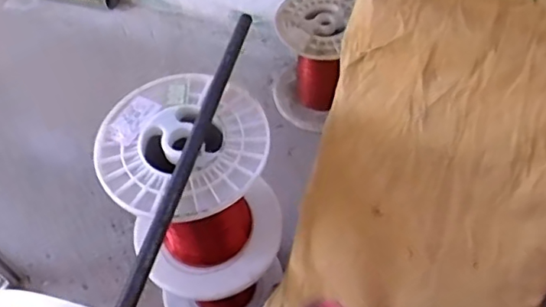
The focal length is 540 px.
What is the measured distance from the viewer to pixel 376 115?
2.092 ft

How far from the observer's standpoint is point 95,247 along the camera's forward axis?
1.021 metres

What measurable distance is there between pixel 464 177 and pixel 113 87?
2.767ft

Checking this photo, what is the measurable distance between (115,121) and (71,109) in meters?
0.611

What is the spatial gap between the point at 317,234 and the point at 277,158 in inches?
15.86

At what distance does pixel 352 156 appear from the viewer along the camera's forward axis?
26.26 inches

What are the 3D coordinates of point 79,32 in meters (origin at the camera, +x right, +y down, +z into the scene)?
(-0.491, -0.307, 1.343)

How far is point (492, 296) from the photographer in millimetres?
661

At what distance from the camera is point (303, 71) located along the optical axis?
1122mm

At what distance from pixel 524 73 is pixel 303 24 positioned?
20.63 inches

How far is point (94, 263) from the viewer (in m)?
1.007

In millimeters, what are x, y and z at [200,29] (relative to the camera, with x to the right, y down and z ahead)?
(-180, -308, 1319)

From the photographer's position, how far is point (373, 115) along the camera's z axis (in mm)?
639

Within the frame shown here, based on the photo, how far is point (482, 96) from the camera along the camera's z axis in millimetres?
595

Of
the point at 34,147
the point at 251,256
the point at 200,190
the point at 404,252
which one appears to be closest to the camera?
the point at 200,190

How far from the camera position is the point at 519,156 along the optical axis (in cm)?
60.0

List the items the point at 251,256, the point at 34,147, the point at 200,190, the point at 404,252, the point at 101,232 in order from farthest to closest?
the point at 34,147
the point at 101,232
the point at 251,256
the point at 404,252
the point at 200,190

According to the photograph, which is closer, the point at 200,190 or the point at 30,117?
the point at 200,190

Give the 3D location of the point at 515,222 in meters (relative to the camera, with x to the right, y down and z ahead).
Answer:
(0.276, 0.078, 0.626)

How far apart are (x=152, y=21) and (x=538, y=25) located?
100.2 cm

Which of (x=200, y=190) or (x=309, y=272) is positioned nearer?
(x=200, y=190)

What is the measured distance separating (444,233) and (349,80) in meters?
0.215
